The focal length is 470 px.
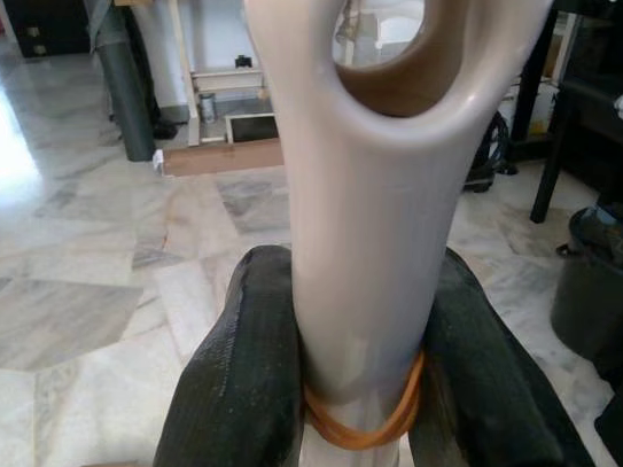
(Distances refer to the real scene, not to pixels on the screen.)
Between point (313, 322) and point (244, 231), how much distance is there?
4.738ft

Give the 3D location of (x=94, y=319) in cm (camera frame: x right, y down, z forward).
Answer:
(-55.0, 21.8, 118.6)

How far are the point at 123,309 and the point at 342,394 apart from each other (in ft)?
4.120

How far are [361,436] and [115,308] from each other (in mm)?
1265

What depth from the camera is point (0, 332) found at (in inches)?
45.49

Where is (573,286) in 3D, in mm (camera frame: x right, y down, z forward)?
(572, 115, 1014)

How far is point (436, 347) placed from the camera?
6.7 centimetres

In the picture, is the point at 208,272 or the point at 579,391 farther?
the point at 208,272

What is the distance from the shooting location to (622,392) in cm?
84.6

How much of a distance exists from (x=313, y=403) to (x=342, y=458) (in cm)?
1.9

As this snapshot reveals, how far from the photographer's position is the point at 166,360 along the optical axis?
1.073m

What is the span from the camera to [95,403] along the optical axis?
0.983 metres

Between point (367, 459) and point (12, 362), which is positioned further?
point (12, 362)

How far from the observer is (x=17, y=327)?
1165 millimetres

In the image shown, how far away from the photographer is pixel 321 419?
0.072 meters

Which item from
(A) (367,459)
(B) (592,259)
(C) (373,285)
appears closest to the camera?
(C) (373,285)

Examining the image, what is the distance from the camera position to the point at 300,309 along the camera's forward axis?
6.5cm

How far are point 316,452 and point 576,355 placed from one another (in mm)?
1166

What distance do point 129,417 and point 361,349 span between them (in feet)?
3.397

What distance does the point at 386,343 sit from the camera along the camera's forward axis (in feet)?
0.207

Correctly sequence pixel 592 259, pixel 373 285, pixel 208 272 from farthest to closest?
pixel 208 272 > pixel 592 259 > pixel 373 285

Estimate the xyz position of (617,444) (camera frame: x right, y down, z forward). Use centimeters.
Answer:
(56.3, 38.8, 85.3)

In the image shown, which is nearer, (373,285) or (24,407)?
(373,285)
